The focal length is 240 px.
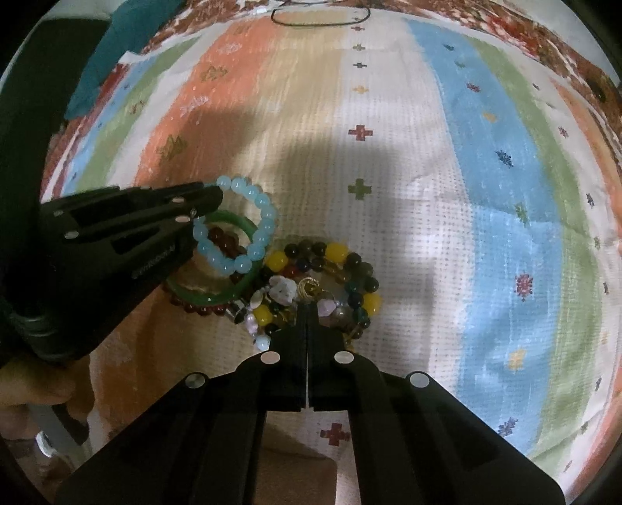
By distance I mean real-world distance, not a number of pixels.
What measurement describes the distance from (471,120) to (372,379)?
0.243 metres

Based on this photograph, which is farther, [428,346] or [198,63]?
[198,63]

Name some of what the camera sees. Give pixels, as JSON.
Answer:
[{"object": "dark red bead bracelet", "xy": [202, 308]}, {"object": "green bangle", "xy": [233, 221]}, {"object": "gold ring", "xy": [308, 287]}]

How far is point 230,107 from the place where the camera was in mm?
205

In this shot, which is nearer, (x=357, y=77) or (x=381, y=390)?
(x=381, y=390)

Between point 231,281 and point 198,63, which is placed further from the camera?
point 198,63

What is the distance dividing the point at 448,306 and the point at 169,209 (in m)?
0.171

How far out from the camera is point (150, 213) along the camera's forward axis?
3.51 inches

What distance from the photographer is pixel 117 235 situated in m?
0.065

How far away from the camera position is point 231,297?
145 mm

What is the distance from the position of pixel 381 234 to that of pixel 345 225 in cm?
2.5

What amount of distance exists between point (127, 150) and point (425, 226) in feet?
1.091

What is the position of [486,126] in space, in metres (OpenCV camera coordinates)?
(0.177, -0.128, 0.164)

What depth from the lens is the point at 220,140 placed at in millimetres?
195

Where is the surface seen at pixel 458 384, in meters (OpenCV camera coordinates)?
(0.100, 0.087, 0.120)

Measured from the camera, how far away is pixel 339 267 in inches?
5.93

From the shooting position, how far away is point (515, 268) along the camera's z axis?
0.433 ft

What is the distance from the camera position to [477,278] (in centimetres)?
13.5
